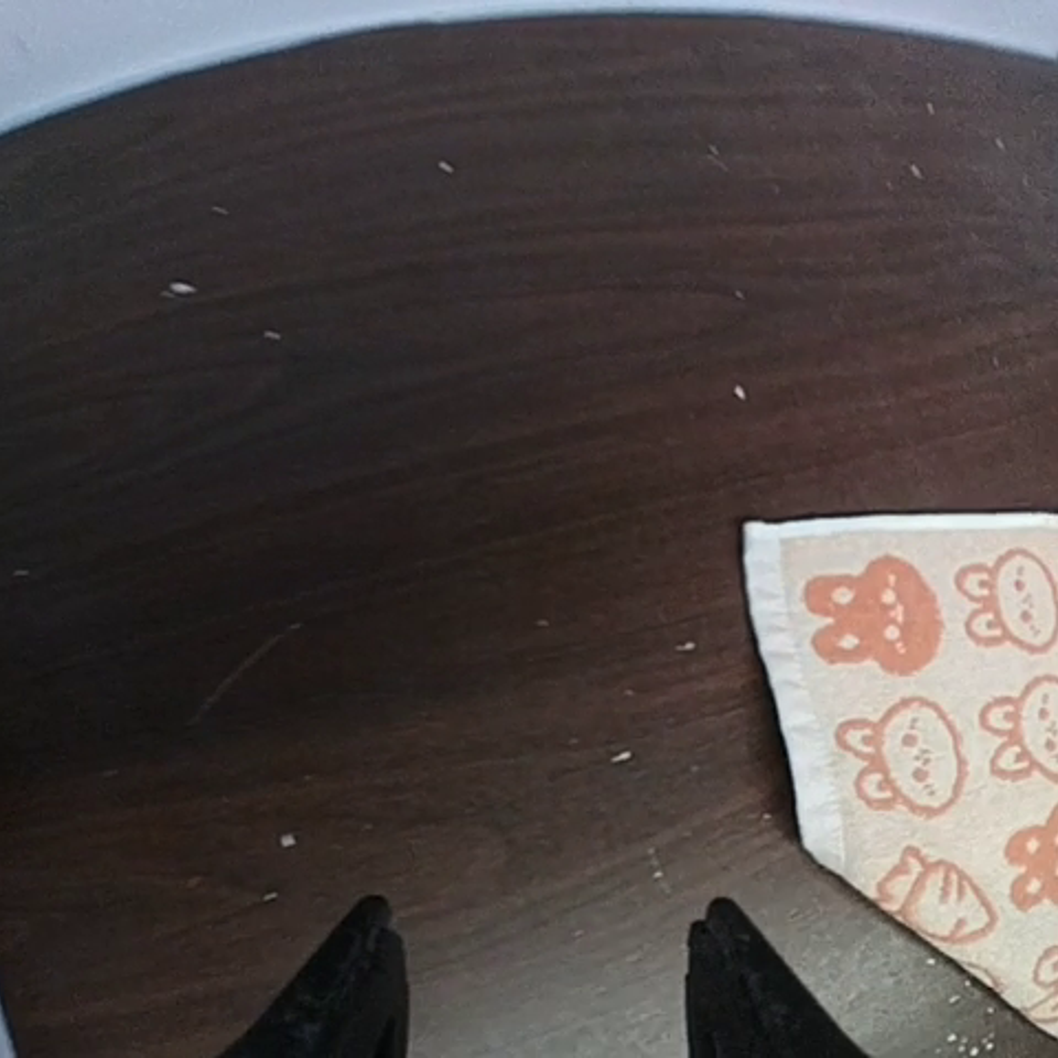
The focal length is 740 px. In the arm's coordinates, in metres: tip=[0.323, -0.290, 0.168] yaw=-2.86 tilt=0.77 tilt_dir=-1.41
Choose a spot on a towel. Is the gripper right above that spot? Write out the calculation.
Towel: at (997, 684)
Where the gripper would land: (494, 854)
Gap right in the picture ~ 0.214 m
Gap up in the picture ~ 0.057 m
Picture right, in the arm's axes = (cos(yaw), sin(yaw)) = (cos(-2.86), sin(-2.86)) = (-0.961, -0.278)
Picture up, in the arm's axes = (-sin(yaw), cos(yaw)) = (0.278, -0.961)
Move = gap right * picture right + gap up * picture up = 0.214 * (-0.961, -0.278) + 0.057 * (0.278, -0.961) = (-0.190, -0.114) m
Goal = tip + move = (0.323, -0.290) + (-0.190, -0.114) = (0.133, -0.404) m
Length of the move = sqrt((-0.190)**2 + (-0.114)**2) = 0.222 m
Lined up (within 0.02 m)? 0.222 >= 0.02, so no
